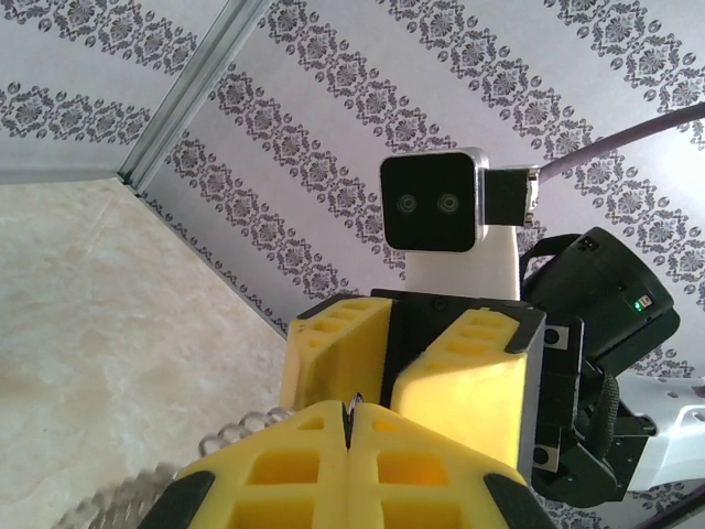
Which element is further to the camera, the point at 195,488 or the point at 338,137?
the point at 338,137

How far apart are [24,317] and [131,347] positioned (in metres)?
0.097

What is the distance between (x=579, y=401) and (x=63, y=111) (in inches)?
24.64

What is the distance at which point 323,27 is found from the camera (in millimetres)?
627

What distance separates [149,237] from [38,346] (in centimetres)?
25.7

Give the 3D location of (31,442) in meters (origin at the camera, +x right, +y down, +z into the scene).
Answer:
(-0.231, 0.128, 0.315)

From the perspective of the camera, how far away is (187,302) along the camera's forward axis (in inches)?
21.96

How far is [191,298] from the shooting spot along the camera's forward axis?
0.569m

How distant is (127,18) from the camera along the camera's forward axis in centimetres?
50.8

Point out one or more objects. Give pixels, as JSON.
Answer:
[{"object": "chain", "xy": [226, 433]}]

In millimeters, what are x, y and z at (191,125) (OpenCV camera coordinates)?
(-251, -233, 704)

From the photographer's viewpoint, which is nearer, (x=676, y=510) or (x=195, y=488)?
(x=195, y=488)

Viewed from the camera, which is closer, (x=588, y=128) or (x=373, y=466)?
(x=373, y=466)

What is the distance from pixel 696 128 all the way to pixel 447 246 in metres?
0.582

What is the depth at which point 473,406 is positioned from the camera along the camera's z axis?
0.353 ft

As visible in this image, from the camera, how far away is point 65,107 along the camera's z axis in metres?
0.531

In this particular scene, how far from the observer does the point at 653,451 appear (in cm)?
25.2

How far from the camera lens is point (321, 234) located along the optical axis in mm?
698
